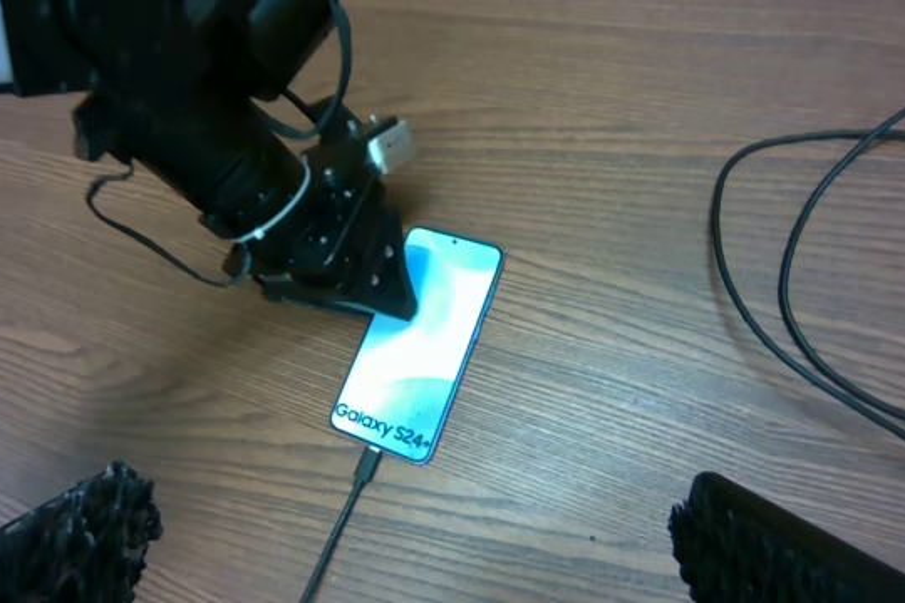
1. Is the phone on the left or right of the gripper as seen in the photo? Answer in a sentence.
In the photo, the phone is found to the left of the gripper.
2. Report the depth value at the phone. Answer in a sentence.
The phone is at a depth of 36.7 cm.
